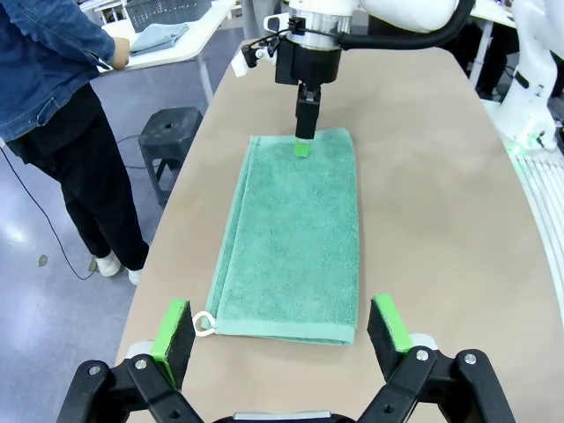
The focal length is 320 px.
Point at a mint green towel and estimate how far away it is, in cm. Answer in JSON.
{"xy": [286, 275], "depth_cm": 39.3}
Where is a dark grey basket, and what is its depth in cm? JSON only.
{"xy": [145, 12], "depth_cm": 94.6}
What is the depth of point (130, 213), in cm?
103.0
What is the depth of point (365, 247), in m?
0.409
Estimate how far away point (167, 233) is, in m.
0.447
